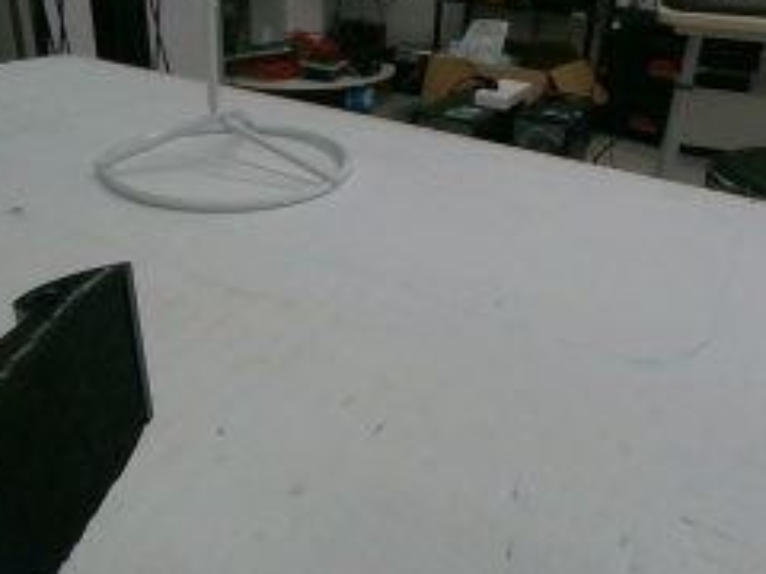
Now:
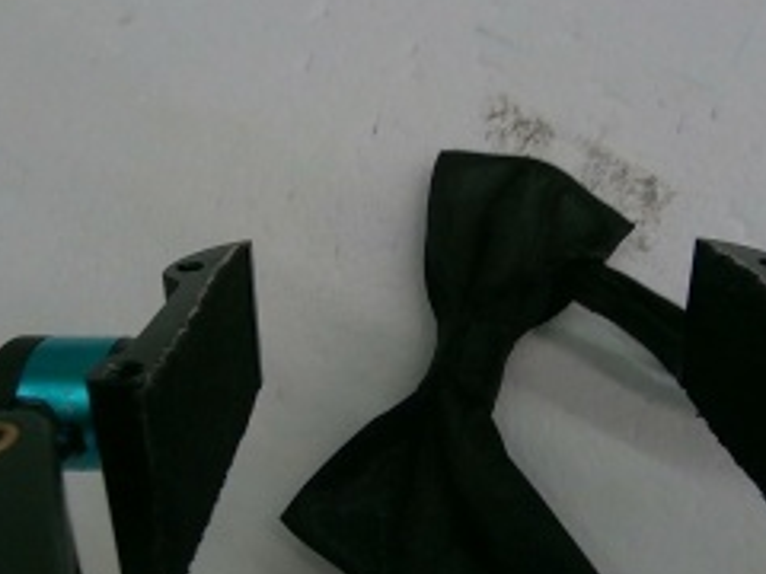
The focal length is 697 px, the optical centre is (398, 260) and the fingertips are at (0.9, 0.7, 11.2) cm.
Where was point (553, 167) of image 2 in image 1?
out of view
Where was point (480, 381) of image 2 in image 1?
out of view
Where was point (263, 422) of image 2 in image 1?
out of view
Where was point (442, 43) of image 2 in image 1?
[649, 533]
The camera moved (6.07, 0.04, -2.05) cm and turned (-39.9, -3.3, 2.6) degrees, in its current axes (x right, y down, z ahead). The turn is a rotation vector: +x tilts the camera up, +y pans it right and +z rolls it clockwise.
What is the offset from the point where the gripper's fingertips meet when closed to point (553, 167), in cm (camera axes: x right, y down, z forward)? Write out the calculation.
Same point in image 1: out of view, so can't triangulate
Depth by eye ≈ 16.7 cm
Right of the camera = (x - centre x) * depth / focal length = (553 - 398) * 16.7 / 697 = 3.7 cm
Down from the camera = (y - centre y) * depth / focal length = (167 - 260) * 16.7 / 697 = -2.2 cm
Offset = (right, down, depth) - fingertips = (3.7, -2.2, 16.7) - (0.9, 0.7, 11.2) = (2.8, -2.9, 5.5) cm
If I closed now, would that point be between the fingertips? no
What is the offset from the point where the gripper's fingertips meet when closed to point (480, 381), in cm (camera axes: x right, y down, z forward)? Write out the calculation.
Same point in image 1: out of view, so can't triangulate
Depth by eye ≈ 14.7 cm
Right of the camera = (x - centre x) * depth / focal length = (480 - 398) * 14.7 / 697 = 1.7 cm
Down from the camera = (y - centre y) * depth / focal length = (381 - 260) * 14.7 / 697 = 2.6 cm
Offset = (right, down, depth) - fingertips = (1.7, 2.6, 14.7) - (0.9, 0.7, 11.2) = (0.8, 1.9, 3.5) cm
If I closed now, would that point be between the fingertips? no
